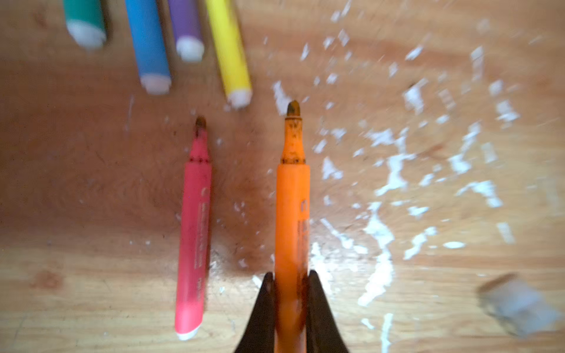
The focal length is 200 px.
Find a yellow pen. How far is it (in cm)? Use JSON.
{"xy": [230, 53], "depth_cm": 11.4}
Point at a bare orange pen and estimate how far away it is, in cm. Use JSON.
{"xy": [291, 272], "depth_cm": 7.6}
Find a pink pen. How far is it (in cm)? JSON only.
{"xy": [191, 283], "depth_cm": 11.6}
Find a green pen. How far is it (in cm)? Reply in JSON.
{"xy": [89, 33], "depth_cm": 10.7}
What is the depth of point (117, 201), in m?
0.121
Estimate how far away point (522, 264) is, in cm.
16.2
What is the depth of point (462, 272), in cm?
15.4
